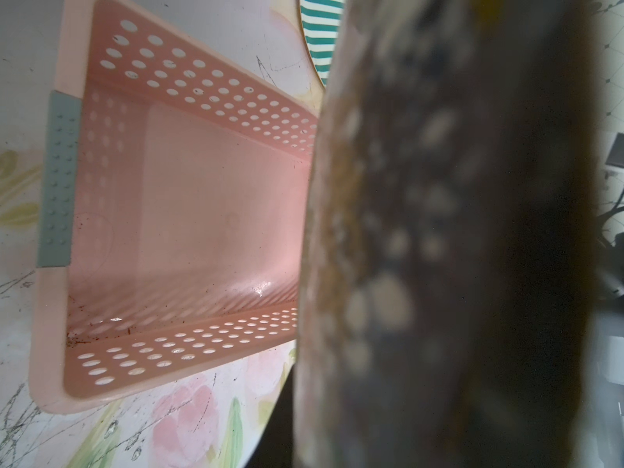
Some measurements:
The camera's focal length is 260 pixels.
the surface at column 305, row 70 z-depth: 0.393 m
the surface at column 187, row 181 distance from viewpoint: 0.256 m
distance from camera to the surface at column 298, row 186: 0.368 m
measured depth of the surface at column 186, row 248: 0.252 m
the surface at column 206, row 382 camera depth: 0.262 m
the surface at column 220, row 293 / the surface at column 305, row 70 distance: 0.321 m
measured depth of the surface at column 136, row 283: 0.222 m
